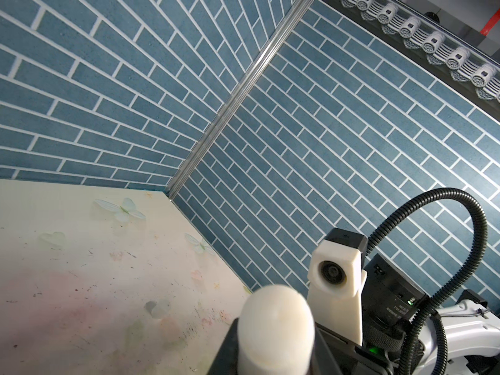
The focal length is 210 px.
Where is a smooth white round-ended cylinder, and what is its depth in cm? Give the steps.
Pixel: (276, 324)
Edges: (237, 330), (314, 330)
Apparent size = 314 - 237 = 77 px
Actual size: about 2.6 cm
Distance = focal length * actual size / apparent size = 210 * 2.6 / 77 = 7.1 cm
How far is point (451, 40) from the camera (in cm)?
60.2
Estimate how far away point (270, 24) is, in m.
0.667
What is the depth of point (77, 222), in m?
0.438
